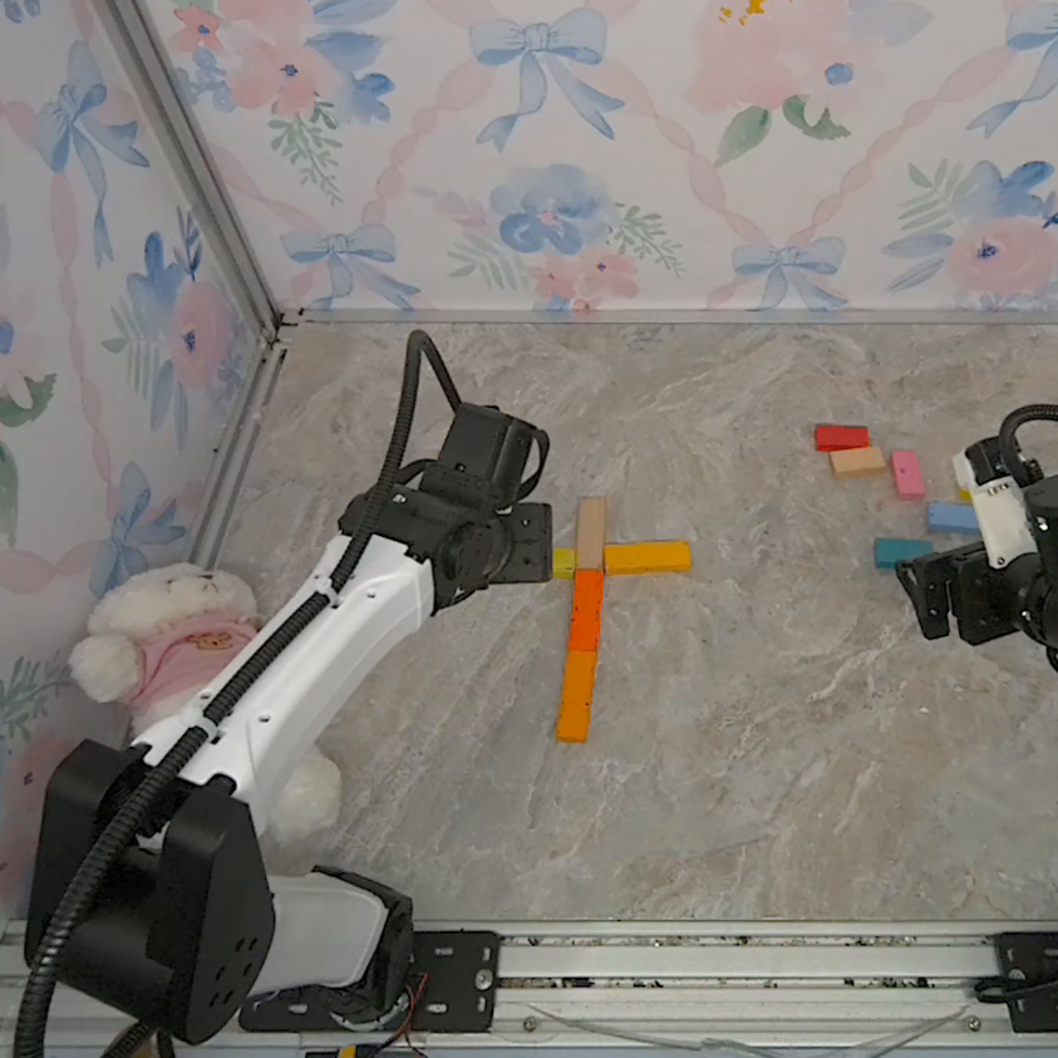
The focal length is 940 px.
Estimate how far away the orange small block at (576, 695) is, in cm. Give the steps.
Real span: about 8.8 cm
Opposite edges: (576, 648), (576, 742)
Span in the image = 742 - 648 = 94 px
Depth = focal length * real span / span in the image = 940 * 8.8 / 94 = 88.0 cm
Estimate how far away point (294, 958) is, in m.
0.554
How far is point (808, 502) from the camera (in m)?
1.052
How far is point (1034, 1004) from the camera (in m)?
0.744
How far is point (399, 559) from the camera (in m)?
0.559
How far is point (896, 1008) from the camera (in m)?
0.746
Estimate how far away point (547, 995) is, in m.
0.759
